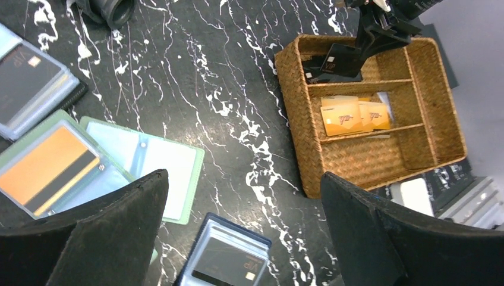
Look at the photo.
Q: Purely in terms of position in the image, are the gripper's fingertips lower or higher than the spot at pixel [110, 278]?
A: higher
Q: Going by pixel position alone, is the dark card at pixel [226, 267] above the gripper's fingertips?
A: no
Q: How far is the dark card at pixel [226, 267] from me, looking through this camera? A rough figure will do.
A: 33 cm
